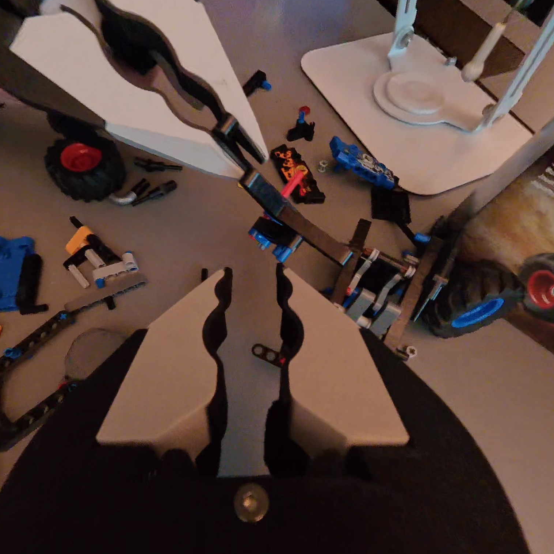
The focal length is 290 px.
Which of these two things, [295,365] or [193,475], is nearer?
[193,475]

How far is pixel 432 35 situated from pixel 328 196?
305 millimetres

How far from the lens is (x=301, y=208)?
0.845 ft

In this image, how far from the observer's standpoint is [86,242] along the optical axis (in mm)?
208

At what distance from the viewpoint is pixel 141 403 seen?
0.215 feet

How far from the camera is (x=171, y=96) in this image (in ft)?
1.018

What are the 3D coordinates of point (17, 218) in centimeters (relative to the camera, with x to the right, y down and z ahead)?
(-20.4, -4.5, 21.9)

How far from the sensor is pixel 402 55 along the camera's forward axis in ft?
1.205

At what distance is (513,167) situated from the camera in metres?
0.193

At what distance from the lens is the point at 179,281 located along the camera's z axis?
212 mm

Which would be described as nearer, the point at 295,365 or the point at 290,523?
the point at 290,523

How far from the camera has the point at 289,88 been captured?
331 mm

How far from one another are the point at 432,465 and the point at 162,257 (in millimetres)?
207

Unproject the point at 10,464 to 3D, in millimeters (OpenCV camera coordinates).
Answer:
(-151, 106, 146)

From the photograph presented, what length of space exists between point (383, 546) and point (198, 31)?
17.2 centimetres

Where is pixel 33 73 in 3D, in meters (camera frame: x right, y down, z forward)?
(-0.096, -0.079, 0.114)

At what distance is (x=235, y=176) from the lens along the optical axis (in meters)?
0.141

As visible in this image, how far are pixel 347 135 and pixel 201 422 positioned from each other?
30.8 cm

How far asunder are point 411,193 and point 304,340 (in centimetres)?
23.8
